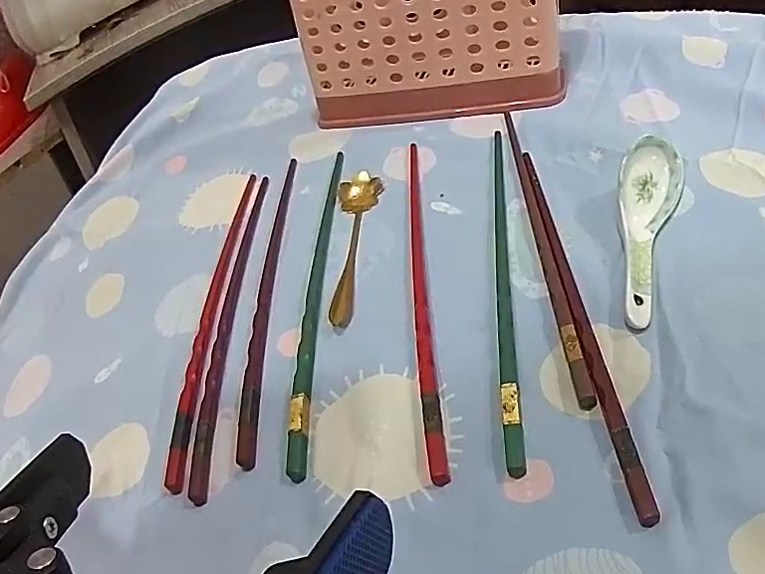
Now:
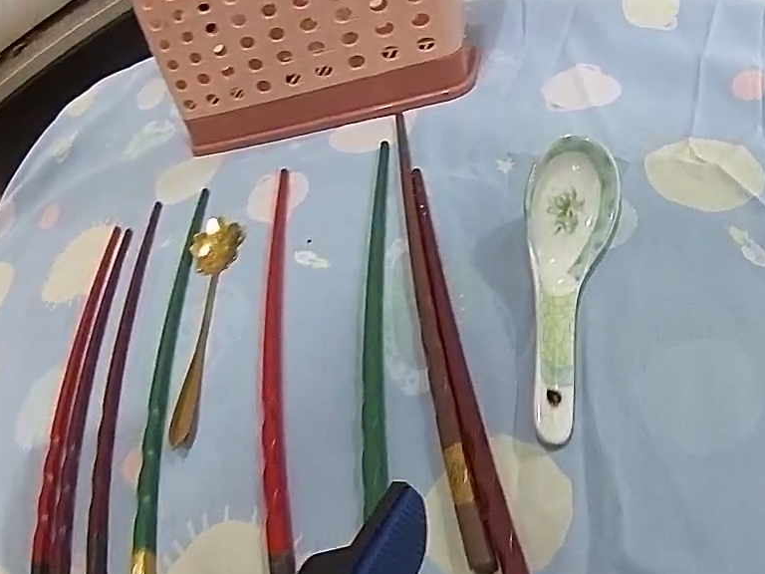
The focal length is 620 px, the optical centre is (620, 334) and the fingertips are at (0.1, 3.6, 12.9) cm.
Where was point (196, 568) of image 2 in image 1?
[351, 409]
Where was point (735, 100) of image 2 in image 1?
out of view
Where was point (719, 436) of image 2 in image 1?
[752, 335]
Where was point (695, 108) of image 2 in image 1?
[737, 127]
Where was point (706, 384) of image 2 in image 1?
[742, 302]
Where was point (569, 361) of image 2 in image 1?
[648, 280]
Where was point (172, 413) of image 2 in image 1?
[329, 304]
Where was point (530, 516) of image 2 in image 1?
[620, 373]
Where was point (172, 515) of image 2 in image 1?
[327, 374]
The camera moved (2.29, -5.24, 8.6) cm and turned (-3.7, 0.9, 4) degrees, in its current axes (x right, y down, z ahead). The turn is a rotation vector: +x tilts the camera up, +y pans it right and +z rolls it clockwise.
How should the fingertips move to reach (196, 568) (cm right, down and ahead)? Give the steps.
Match in image 1: (351, 409)
Lens distortion: too large to triangulate
Depth ≈ 15.6 cm
Right of the camera ≈ -13.8 cm
Down from the camera ≈ 7.6 cm
From the fingertips = (right, down, depth) − fingertips = (-13.8, 7.6, 15.6) − (0.1, 3.6, 12.9) = (-13.9, 4.0, 2.7) cm
Between the fingers? no
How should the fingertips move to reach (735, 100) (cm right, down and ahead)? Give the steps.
Match in image 1: out of view, so can't triangulate
Depth ≈ 28.4 cm
Right of the camera ≈ 5.6 cm
Down from the camera ≈ -11.4 cm
From the fingertips = (right, down, depth) − fingertips = (5.6, -11.4, 28.4) − (0.1, 3.6, 12.9) = (5.5, -15.0, 15.5) cm
Between the fingers? no
